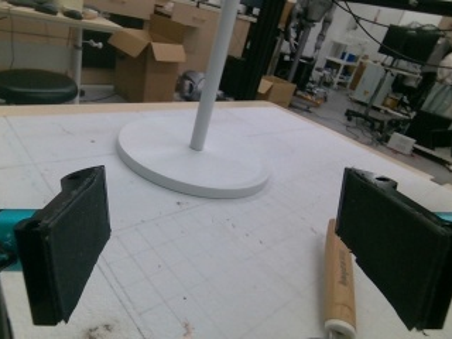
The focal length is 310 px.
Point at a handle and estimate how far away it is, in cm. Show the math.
Position in the image: (341, 278)
Opposite edges: (324, 278), (353, 278)
Apparent size = 353 − 324 = 29 px
Actual size ≈ 2.2 cm
Depth = focal length × actual size / apparent size = 310 × 2.2 / 29 = 23.5 cm
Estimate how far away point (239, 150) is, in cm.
44.6
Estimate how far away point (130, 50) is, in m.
2.268
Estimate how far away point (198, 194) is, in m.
0.334
